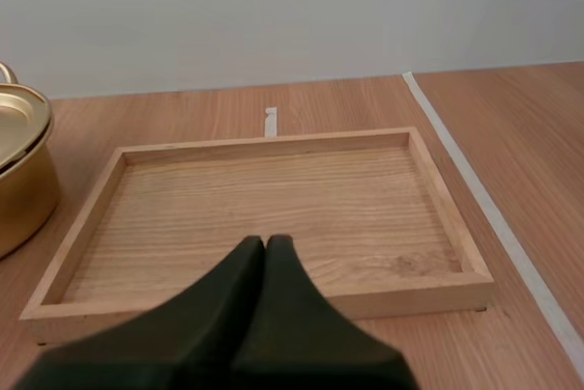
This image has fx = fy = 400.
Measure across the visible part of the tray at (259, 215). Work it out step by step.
True size ~ 26.0 cm
Opposite edges: (59, 247), (461, 215)
Size in pixels = sqrt((461 - 59)**2 + (247 - 215)**2) = 403 px
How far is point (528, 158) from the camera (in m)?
0.344
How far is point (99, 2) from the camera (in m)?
0.413
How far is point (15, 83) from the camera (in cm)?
33.0
